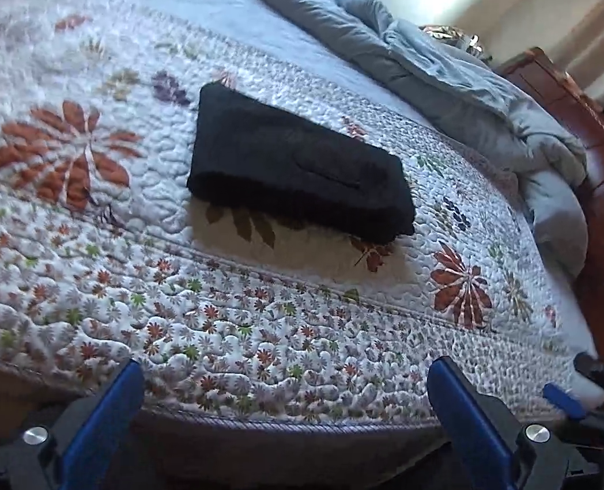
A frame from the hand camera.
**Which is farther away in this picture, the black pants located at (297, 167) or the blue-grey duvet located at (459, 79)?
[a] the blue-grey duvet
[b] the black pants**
a

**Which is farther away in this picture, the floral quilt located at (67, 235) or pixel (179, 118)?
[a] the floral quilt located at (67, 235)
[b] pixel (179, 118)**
b

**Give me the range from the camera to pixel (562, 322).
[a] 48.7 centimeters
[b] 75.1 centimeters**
b

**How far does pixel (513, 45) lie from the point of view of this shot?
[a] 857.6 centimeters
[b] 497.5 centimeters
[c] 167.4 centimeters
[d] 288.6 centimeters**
c

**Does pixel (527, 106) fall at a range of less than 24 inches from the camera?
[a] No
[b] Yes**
a

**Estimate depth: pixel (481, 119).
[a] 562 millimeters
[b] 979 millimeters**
b

